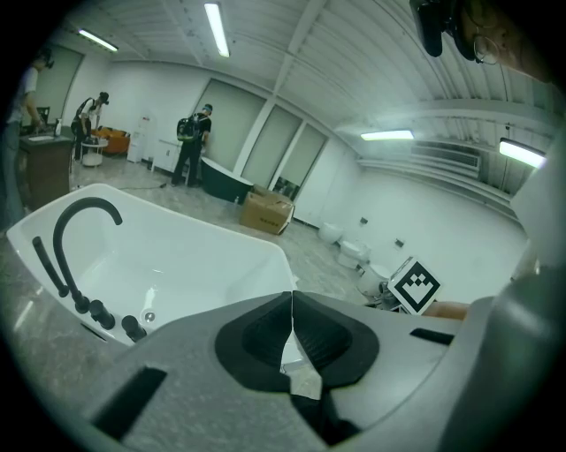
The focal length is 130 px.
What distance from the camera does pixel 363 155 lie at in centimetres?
333.5

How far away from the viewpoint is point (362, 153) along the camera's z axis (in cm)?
329.5

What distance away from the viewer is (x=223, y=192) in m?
2.614

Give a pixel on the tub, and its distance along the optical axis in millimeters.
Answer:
(168, 264), 716 millimeters

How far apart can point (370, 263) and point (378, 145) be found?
284.5 centimetres

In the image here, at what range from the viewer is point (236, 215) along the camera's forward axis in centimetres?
235.4

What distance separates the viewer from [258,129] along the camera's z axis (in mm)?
2846

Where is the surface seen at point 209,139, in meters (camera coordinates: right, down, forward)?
(-1.905, -2.122, 2.672)

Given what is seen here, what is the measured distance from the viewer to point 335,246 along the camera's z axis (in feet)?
11.497

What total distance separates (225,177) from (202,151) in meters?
1.036

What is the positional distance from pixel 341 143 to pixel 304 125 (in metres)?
1.195

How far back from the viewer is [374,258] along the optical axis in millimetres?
2662

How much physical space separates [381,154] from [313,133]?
1.872 meters

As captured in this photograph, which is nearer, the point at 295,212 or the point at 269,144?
the point at 269,144

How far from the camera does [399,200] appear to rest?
2489 millimetres

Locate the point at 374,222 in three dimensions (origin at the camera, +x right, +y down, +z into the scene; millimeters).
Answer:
(2140, -81, 2938)

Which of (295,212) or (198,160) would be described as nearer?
(198,160)

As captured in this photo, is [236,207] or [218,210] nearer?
[218,210]
